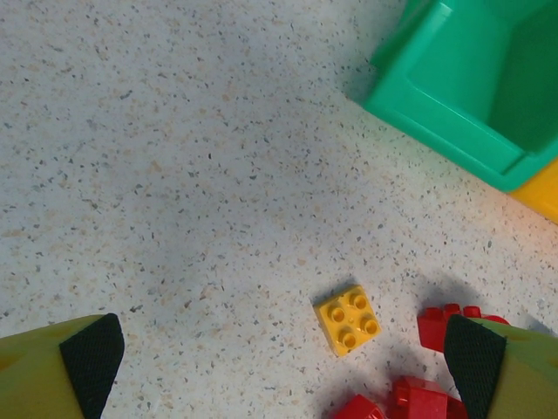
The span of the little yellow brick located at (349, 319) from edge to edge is 1.3 inches.
